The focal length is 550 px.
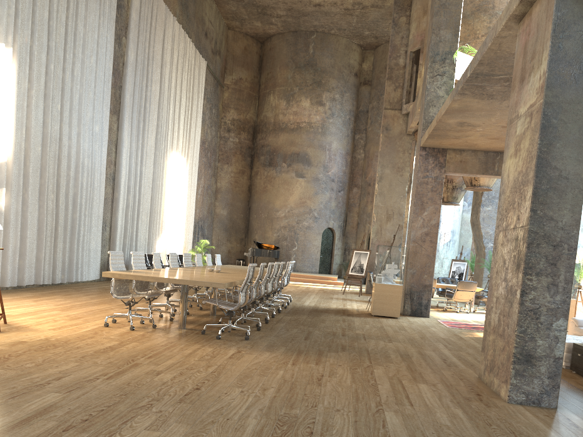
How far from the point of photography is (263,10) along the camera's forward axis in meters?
25.3

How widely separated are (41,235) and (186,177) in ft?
34.0

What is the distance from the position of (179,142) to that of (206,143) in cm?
461

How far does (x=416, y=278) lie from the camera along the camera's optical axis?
1260 cm

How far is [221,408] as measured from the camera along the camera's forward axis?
3961mm

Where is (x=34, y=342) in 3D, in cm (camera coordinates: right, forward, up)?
(-277, 579, -133)

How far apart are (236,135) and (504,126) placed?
18.7 m

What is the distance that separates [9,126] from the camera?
34.4 feet

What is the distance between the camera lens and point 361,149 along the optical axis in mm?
28380

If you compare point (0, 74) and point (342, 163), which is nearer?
point (0, 74)

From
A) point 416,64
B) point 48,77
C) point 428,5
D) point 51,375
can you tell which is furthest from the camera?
point 416,64

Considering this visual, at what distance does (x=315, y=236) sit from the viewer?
87.1 ft

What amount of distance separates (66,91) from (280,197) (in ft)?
49.2

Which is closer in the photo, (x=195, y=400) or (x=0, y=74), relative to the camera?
(x=195, y=400)

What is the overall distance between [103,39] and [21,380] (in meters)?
11.6

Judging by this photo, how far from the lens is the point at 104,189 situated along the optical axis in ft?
47.8

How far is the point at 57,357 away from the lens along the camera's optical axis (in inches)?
204

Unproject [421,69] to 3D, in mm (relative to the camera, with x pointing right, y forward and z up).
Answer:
(4025, 17840, 4543)

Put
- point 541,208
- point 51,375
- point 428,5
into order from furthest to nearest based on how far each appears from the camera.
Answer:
point 428,5 > point 541,208 > point 51,375

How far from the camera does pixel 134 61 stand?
16.1 m

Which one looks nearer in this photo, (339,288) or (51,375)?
(51,375)

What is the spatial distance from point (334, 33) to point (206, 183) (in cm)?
922

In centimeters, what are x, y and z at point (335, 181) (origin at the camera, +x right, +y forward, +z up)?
(212, 2714, 177)
